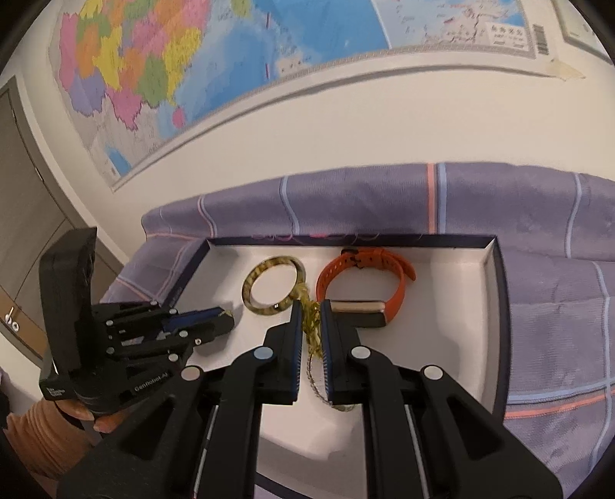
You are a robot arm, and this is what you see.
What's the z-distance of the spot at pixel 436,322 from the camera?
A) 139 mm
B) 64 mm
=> A) 139 mm
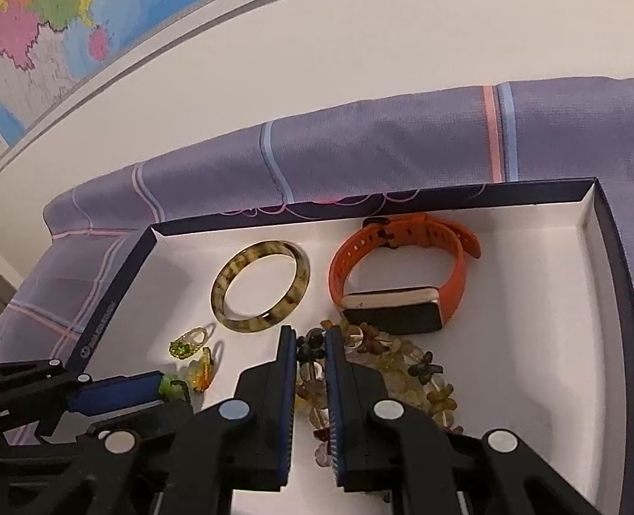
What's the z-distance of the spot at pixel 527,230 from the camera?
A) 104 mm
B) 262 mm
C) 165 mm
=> C) 165 mm
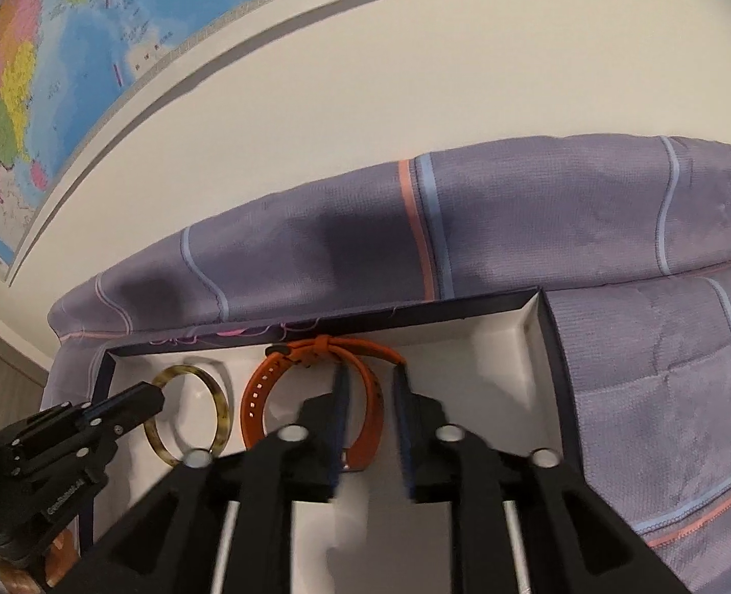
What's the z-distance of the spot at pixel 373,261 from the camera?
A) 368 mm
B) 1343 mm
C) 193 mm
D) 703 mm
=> C) 193 mm
